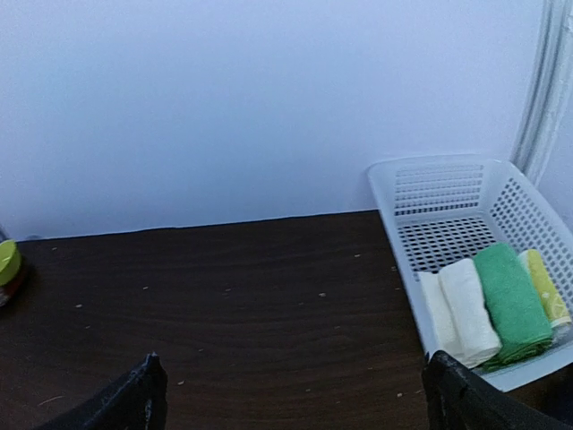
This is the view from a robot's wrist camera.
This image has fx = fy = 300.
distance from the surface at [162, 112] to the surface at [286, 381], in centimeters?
39.9
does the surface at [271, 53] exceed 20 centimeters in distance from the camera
Yep.
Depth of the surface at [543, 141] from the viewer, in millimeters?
389
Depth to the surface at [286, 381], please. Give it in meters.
0.324
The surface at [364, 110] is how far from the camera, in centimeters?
40.5
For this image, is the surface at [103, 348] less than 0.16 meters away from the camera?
Nope.
